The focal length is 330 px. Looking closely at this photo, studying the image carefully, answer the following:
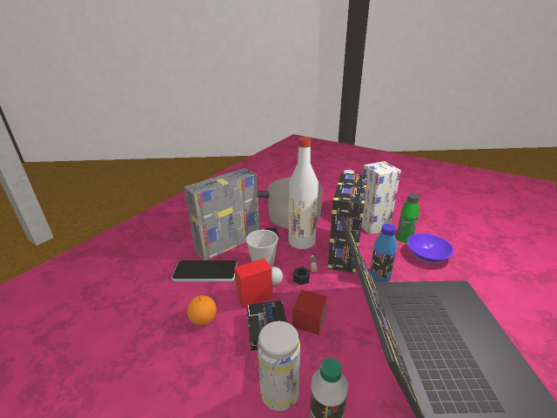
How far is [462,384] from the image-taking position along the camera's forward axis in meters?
0.559

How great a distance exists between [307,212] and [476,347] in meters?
0.453

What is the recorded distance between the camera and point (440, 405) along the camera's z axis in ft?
1.737

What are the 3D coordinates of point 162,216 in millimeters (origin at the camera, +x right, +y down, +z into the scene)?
(-378, 24, 1073)

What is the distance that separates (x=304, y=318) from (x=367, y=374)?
149 millimetres

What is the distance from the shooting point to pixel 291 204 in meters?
0.857

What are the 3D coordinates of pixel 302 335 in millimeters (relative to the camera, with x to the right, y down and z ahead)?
(48, 255, 664)

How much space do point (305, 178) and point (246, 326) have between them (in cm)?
36.7

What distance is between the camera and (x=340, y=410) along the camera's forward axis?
1.592 feet

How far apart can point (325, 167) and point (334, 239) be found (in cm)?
66.1

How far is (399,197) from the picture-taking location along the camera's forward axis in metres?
1.162

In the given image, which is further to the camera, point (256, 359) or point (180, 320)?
point (180, 320)

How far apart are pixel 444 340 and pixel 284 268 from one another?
1.253ft

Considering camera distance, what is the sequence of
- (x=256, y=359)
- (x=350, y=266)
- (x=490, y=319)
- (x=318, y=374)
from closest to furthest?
(x=318, y=374)
(x=256, y=359)
(x=490, y=319)
(x=350, y=266)

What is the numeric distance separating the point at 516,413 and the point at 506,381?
0.053 m

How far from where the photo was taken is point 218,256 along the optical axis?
88.9 cm

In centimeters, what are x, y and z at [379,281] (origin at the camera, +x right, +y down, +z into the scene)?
(24.1, 17.4, 79.2)

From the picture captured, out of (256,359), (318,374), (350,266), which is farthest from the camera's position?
(350,266)

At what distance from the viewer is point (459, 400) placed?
53.6cm

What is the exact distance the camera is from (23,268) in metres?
1.925

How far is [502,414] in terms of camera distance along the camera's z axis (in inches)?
20.33

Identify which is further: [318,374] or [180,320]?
[180,320]
